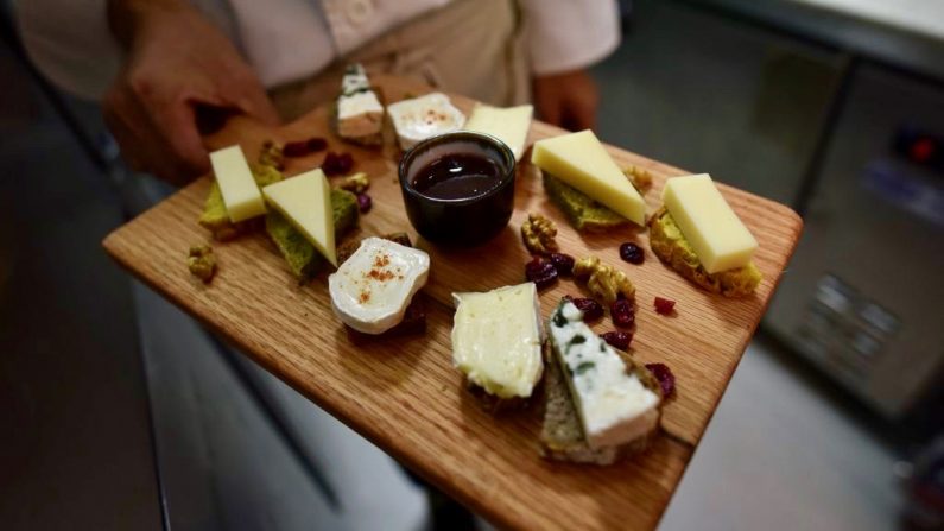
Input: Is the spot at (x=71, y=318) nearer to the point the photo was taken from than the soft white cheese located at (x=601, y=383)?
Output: no
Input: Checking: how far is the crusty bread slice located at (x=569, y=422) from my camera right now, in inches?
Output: roughly 11.6 inches
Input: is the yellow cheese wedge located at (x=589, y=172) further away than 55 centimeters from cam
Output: no
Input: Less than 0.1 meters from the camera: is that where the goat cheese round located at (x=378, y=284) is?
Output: no
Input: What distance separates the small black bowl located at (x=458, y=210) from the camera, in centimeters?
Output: roughly 35.5 centimeters
